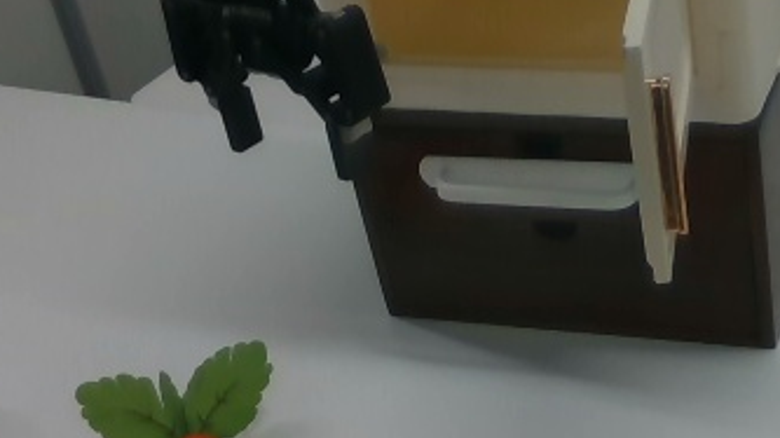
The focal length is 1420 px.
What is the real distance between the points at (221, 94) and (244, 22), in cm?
7.0
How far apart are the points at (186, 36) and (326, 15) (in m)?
0.116
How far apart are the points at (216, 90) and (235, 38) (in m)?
0.055
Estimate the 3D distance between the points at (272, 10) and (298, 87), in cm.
4.5
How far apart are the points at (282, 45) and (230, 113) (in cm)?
8.9
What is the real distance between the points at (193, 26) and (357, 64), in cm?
12.9
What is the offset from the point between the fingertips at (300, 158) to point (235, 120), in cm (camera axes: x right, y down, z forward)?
-4.2, -2.3, 0.9
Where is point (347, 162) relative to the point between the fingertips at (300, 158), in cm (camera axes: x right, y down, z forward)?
3.5, 0.5, -3.7
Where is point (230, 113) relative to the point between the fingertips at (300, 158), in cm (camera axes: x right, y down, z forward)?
-4.4, -2.7, 0.5
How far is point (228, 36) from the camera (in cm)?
80.7
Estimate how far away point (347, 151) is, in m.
0.818
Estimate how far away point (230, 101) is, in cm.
86.3
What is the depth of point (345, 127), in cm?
80.8
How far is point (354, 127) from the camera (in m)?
0.813
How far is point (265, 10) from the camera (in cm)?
79.0
